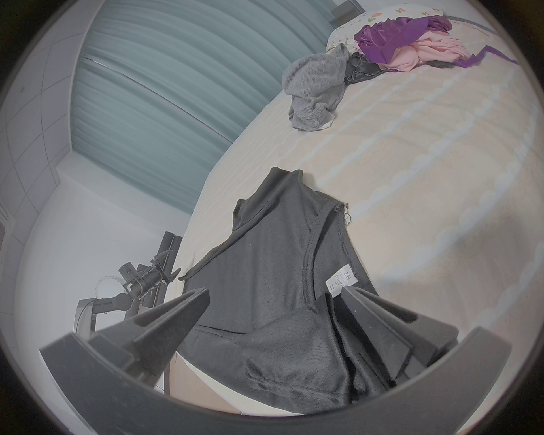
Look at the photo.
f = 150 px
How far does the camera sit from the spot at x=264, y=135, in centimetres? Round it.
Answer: 56
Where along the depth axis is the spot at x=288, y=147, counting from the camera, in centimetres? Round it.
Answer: 34
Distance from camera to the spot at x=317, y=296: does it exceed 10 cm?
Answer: yes
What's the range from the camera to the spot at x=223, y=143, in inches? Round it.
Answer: 59
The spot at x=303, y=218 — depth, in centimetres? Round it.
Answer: 19
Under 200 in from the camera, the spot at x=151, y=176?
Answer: yes
